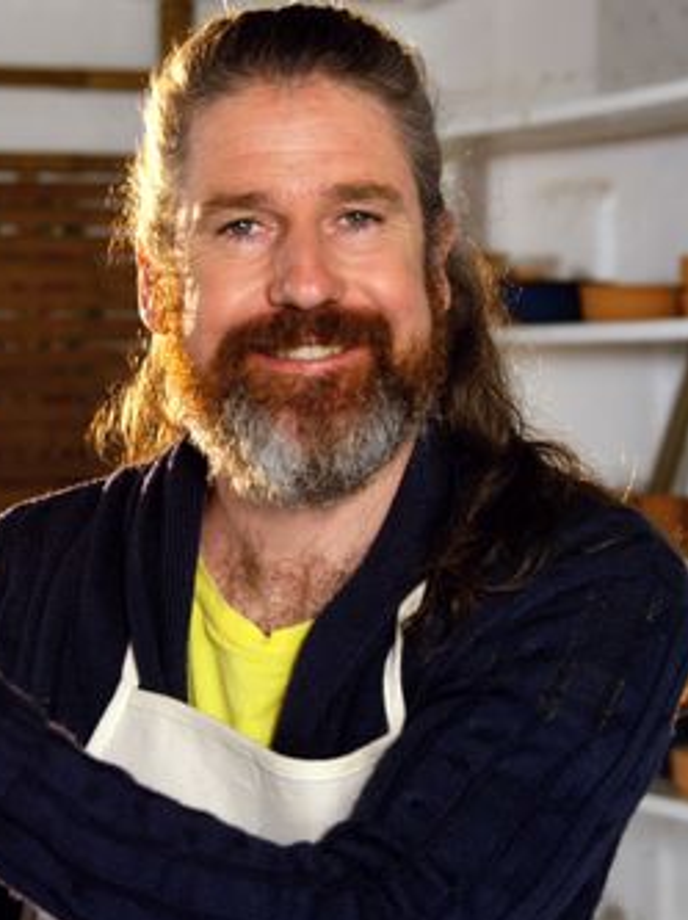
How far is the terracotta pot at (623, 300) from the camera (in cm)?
453.5
